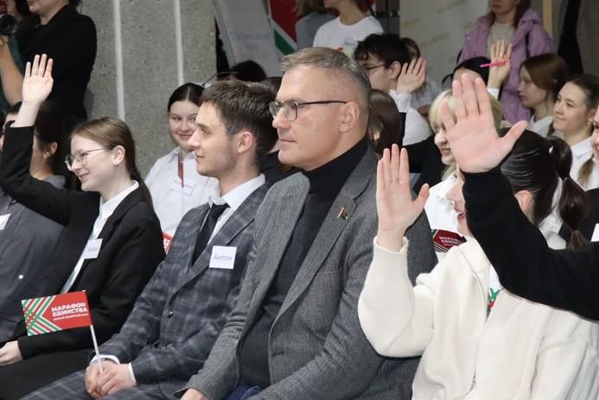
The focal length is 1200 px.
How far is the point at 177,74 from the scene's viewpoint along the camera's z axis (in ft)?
18.0

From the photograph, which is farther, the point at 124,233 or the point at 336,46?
the point at 336,46

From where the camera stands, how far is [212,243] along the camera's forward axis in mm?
3207

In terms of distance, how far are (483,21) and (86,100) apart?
7.73ft

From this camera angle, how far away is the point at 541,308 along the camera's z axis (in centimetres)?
234

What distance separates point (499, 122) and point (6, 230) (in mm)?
1666

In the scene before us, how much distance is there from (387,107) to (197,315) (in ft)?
4.24

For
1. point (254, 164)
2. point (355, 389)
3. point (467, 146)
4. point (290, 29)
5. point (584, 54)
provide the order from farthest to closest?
point (290, 29) > point (584, 54) > point (254, 164) > point (355, 389) > point (467, 146)

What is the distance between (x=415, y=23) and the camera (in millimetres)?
10078

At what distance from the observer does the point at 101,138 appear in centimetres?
364

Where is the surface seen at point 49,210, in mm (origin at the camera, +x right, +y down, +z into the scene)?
(-790, 34, 3821)

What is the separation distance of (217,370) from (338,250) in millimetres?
458

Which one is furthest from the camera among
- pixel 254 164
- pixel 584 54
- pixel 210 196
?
pixel 584 54

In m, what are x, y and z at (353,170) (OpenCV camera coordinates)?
(0.13, -0.07, 2.89)

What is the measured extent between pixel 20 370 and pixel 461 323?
1509 millimetres

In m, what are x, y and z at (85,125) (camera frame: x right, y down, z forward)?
(-0.66, -0.23, 3.69)

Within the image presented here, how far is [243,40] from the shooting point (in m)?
9.81

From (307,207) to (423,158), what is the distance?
1808 millimetres

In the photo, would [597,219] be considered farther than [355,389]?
Yes

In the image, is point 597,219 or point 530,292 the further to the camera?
point 597,219

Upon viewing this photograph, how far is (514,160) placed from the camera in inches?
102

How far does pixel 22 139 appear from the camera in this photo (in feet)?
12.5

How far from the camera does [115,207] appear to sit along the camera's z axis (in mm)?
3663
